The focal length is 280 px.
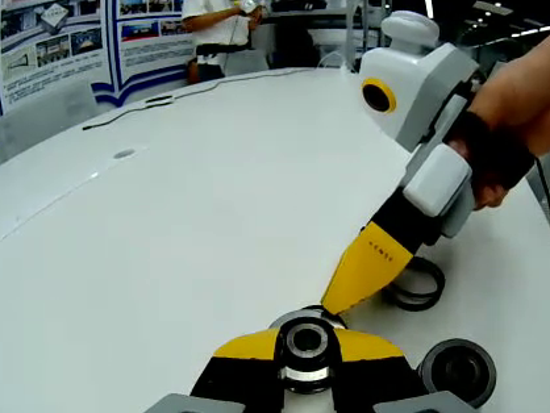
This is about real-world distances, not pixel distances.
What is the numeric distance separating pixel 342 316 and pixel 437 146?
4.22 inches

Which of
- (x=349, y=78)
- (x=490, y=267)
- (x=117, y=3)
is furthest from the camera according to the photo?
(x=117, y=3)

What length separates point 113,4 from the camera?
145.4 centimetres

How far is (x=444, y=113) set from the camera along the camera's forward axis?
12.5cm

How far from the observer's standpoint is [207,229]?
233 mm

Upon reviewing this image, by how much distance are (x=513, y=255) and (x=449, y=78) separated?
0.161 metres

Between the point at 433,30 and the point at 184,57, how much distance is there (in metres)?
2.701

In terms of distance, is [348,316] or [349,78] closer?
[348,316]

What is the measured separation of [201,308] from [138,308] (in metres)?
0.045

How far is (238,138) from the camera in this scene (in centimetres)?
43.4

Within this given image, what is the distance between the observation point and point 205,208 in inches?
10.25

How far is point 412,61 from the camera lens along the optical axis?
0.130 m

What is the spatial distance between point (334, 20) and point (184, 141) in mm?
2488

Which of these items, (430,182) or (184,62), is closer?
(430,182)

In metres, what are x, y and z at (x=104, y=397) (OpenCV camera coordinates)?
(-0.097, 0.104, 0.104)

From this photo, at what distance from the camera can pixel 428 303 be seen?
147 mm

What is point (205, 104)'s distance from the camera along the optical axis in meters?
0.710

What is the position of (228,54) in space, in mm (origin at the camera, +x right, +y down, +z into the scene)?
(-284, -861, 1402)

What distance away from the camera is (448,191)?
10.6 cm

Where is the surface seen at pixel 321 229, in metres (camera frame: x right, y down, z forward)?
(0.038, 0.019, 0.224)

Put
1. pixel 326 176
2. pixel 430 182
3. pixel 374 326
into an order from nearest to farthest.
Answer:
1. pixel 430 182
2. pixel 374 326
3. pixel 326 176

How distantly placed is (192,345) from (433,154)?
0.160m

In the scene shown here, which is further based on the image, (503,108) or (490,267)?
(490,267)
